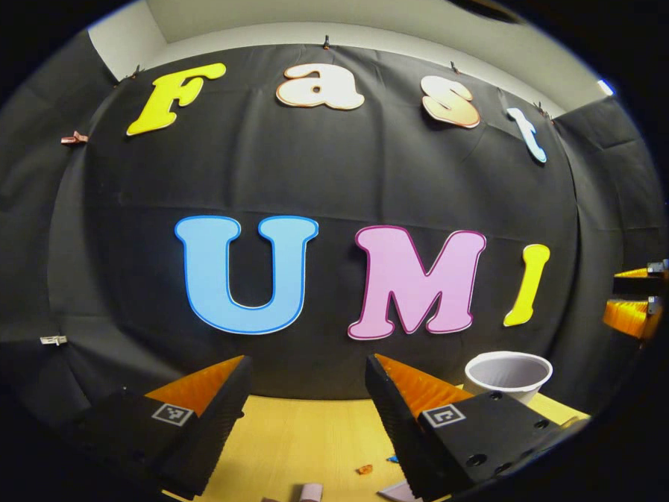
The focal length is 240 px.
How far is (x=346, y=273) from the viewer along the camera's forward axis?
49.1cm

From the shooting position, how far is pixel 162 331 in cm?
44.1

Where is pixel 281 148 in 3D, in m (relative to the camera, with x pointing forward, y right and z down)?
(0.454, -0.108, -0.249)

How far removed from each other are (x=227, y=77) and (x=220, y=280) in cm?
60.0

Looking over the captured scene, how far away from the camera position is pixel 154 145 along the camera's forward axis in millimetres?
402

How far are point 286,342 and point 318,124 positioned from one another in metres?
0.560

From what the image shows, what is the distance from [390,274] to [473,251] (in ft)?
0.786

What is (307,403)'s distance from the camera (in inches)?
21.86

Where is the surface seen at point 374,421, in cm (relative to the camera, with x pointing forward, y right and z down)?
(48.4, 12.4, 52.4)

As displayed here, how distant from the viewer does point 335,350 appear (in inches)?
20.02

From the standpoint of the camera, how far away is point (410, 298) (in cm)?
50.9

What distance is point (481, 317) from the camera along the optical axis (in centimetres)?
55.2

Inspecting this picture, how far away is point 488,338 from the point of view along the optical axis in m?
0.565

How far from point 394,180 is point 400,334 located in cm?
40.1

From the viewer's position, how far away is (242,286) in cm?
45.9

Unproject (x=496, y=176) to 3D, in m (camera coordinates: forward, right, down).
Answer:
(0.538, 0.471, -0.239)

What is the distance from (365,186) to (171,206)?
423 mm

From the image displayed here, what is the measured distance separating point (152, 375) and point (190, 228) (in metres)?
0.508
